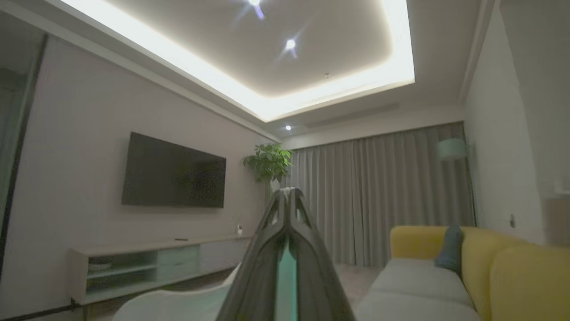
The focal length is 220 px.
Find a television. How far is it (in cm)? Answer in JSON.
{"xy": [174, 171], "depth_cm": 240.9}
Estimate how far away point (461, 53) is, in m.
2.13
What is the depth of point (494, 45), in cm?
153.4
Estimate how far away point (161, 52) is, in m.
2.26
